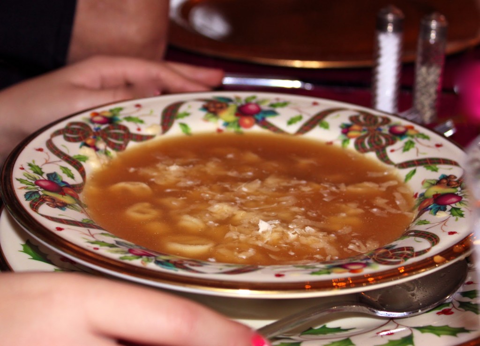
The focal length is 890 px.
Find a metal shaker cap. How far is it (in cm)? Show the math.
Location: (434, 27)
Endpoints: (431, 42), (438, 13)
Span in pixels = √((438 − 431)² + (42 − 13)²) = 30 px
Real span ≈ 2.1 cm
Depth = focal length × real span / span in pixels = 890 × 2.1 / 30 = 62.3 cm
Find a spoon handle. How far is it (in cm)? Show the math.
Location: (313, 316)
Endpoints: (258, 330), (375, 309)
Span in pixels = √((375 − 258)² + (330 − 309)²) = 119 px
Real span ≈ 5.1 cm
Depth = focal length × real span / span in pixels = 890 × 5.1 / 119 = 38.1 cm
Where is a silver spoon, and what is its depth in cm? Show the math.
Location: (384, 300)
Endpoints: (258, 330), (463, 280)
Span in pixels = √((463 − 258)² + (330 − 280)²) = 211 px
Real span ≈ 9.6 cm
Depth = focal length × real span / span in pixels = 890 × 9.6 / 211 = 40.5 cm
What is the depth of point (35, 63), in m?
0.70
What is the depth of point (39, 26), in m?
0.68
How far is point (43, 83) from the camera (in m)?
0.60
